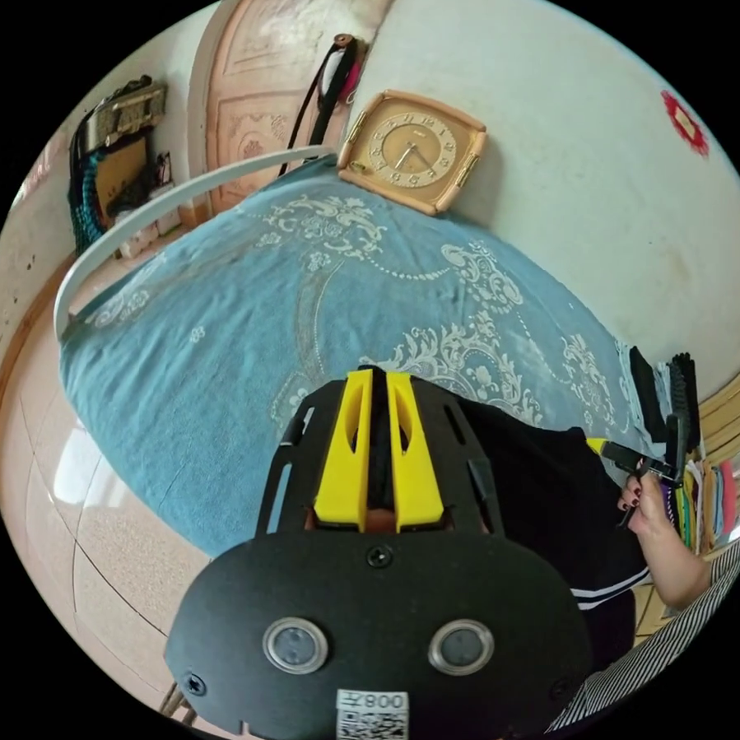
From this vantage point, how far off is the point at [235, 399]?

It's 314 mm away.

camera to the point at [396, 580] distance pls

It's 40 mm away.

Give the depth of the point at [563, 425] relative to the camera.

Roughly 452 mm.

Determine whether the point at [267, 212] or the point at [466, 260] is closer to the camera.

It's the point at [267, 212].

